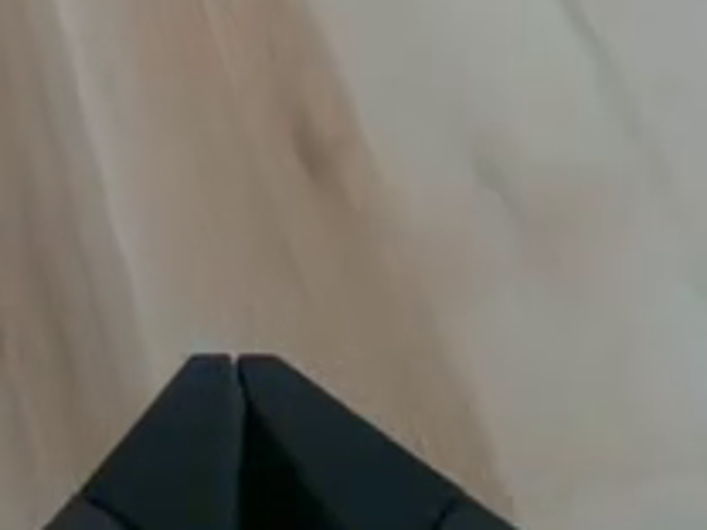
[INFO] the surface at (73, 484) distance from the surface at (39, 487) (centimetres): 0.5
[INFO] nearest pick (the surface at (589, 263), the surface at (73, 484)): surface at (73, 484)
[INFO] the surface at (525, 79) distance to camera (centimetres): 20.5
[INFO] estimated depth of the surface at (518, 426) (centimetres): 17.5
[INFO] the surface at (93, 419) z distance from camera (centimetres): 16.2
